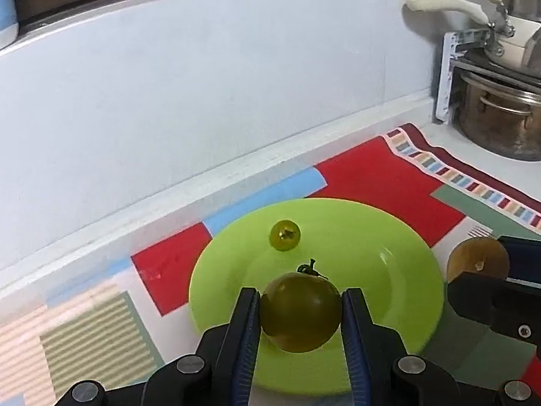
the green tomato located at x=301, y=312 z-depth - 11.0 centimetres
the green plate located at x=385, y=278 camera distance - 31.3 centimetres
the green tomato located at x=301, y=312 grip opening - 2.8 centimetres
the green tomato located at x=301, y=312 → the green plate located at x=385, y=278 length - 21.9 centimetres
